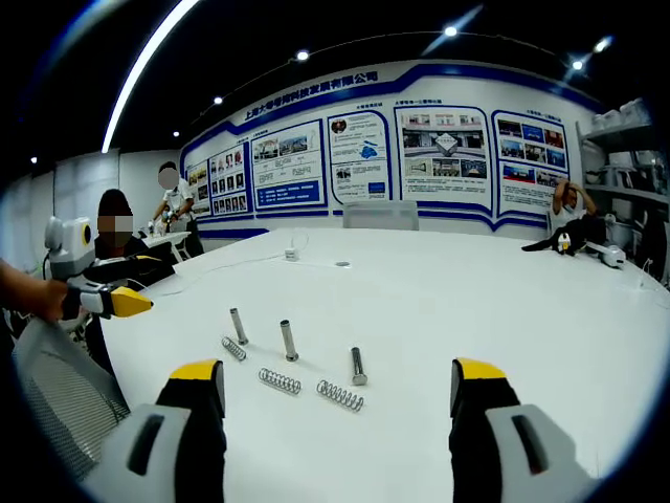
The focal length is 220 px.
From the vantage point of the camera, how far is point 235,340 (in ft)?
0.996

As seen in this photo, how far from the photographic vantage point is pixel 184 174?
3.645 metres

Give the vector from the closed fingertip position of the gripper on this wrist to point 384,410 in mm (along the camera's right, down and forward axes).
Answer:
(42, 90, 56)

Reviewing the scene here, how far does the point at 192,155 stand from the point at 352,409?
4928 millimetres

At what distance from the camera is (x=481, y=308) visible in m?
0.338

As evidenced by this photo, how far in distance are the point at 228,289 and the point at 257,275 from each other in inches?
4.16

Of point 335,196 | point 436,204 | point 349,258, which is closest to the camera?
point 349,258

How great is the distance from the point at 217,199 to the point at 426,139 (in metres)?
3.365

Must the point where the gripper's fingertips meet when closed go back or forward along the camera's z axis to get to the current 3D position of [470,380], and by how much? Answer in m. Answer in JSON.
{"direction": "back", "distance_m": 0.025}

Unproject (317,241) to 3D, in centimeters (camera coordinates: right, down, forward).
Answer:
(-9.3, -7.8, 95.0)

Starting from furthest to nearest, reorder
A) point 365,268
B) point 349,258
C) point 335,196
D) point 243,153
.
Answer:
point 243,153, point 335,196, point 349,258, point 365,268

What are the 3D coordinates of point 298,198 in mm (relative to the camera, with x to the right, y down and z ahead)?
(-502, -760, 2647)

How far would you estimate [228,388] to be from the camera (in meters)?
0.208

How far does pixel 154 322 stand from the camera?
1.086 ft

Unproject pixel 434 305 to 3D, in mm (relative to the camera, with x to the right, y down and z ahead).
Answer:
(176, 84, 372)

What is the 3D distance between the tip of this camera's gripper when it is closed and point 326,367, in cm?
14.6

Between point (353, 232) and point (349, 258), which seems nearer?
point (349, 258)

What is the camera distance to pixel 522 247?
0.667 meters

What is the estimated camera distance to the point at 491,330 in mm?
272

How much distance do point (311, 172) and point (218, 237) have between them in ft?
7.634

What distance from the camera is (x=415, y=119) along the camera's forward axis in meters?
1.802

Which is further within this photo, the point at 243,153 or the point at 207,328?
the point at 243,153

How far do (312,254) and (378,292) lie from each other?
365 mm

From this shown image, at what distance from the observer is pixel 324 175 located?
2.413 meters

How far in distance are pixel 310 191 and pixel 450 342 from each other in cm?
251.4

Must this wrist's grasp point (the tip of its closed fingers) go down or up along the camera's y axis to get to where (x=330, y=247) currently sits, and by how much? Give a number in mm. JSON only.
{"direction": "up", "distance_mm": 106}

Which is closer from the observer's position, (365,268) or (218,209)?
(365,268)
